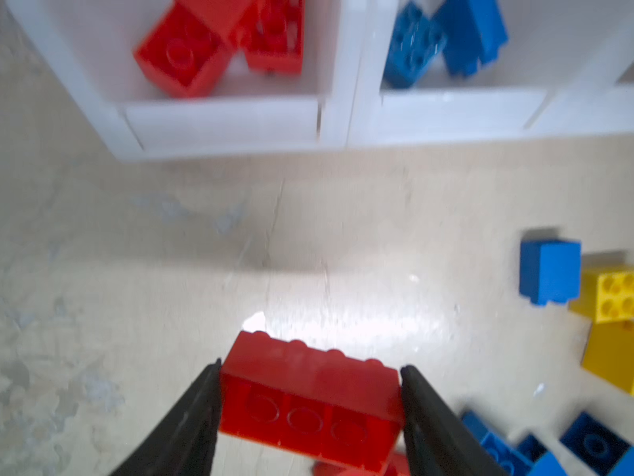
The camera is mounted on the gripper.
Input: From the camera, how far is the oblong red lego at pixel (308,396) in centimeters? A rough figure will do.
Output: The oblong red lego at pixel (308,396) sits about 9 cm away.
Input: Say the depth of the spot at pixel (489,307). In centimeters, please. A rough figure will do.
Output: Looks like 20 cm.
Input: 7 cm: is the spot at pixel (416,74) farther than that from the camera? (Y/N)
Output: Y
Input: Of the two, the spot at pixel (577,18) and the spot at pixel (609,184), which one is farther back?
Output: It would be the spot at pixel (609,184).
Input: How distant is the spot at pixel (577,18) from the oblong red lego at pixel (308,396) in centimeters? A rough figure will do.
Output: approx 20 cm
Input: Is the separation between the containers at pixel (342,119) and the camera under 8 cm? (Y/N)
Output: N
